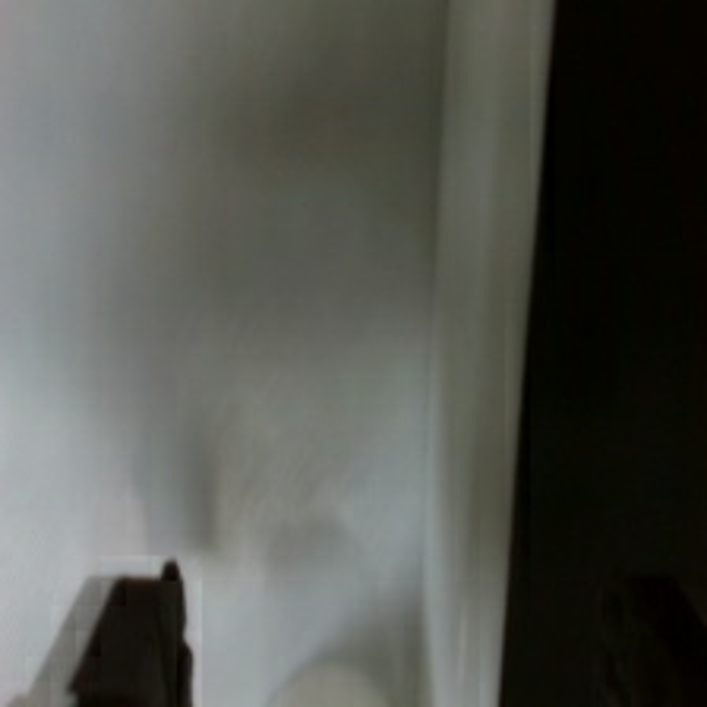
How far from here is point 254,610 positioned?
10.5 centimetres

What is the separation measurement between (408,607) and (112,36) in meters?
0.08

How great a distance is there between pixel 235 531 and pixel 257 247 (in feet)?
0.11

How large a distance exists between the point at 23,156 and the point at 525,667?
11.6 centimetres

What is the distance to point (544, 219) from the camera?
0.09 meters

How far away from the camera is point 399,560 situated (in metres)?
0.11

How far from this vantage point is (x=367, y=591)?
10.7 cm

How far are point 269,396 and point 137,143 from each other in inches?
1.35

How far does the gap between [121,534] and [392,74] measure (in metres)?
0.07

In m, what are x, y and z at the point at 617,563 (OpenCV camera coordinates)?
(0.059, 0.027, 0.113)

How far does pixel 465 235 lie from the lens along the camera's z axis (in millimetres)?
84

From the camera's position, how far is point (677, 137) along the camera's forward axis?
0.10m

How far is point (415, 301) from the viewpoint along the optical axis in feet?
0.32

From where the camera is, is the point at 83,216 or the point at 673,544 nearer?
the point at 83,216

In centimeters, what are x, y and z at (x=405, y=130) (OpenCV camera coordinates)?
(0.9, -2.2, 9.1)

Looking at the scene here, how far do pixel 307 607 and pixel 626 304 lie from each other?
0.07m

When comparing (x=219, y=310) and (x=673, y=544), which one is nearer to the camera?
(x=219, y=310)

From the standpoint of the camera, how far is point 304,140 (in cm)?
8.9

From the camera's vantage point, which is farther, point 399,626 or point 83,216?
point 399,626

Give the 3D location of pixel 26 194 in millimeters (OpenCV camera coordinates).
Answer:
(-57, -15, 86)

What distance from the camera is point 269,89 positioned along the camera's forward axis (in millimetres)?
87
